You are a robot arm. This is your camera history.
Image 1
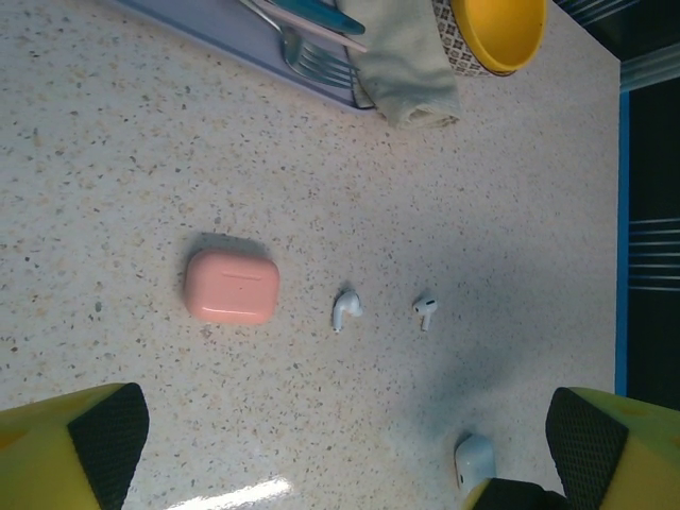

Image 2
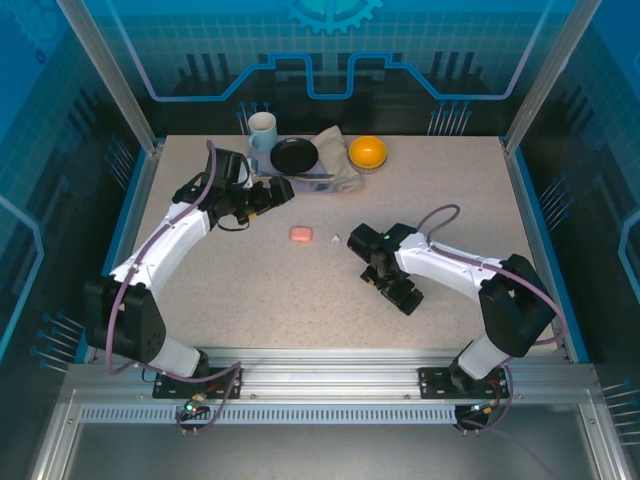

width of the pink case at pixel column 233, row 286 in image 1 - 0.060 meters
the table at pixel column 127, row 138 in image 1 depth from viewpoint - 0.238 meters
